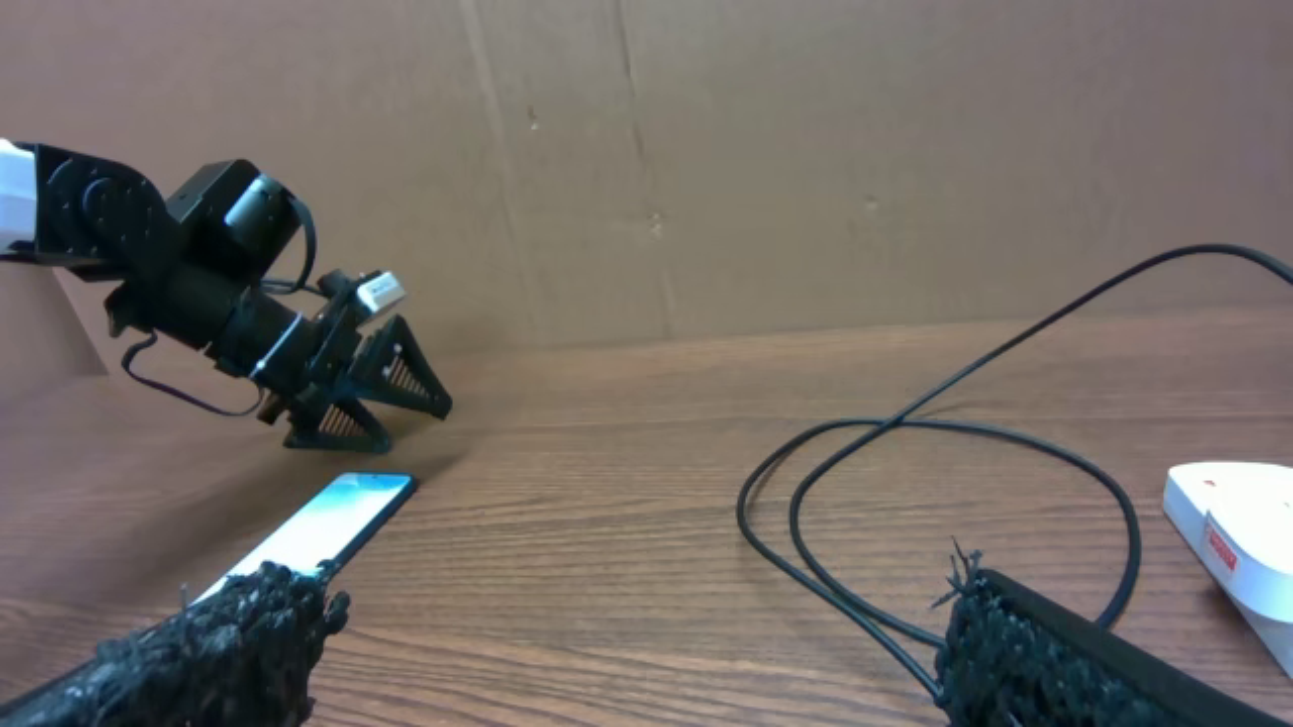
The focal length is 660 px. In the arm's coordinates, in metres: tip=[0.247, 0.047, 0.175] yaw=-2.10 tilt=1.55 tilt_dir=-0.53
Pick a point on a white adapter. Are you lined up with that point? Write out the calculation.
White adapter: at (1227, 497)
Going straight down, the gripper lands: below the picture
Offset right in the picture ≈ 0.241 m
Offset up in the picture ≈ 0.170 m
Picture right, in the arm's axes = (cos(yaw), sin(yaw)) = (cos(-2.10), sin(-2.10)) = (-0.505, -0.863)
Picture up, in the arm's axes = (-sin(yaw), cos(yaw)) = (0.863, -0.505)
Move = offset right × picture right + offset up × picture up = 0.241 × (-0.505, -0.863) + 0.170 × (0.863, -0.505) = (0.025, -0.294) m
Goal = tip + move = (0.247, 0.047) + (0.025, -0.294) = (0.272, -0.247) m
Length of the move = √(0.025² + (-0.294)²) = 0.295 m
Lined up (within 0.02 m)? 0.295 ≥ 0.02, so no
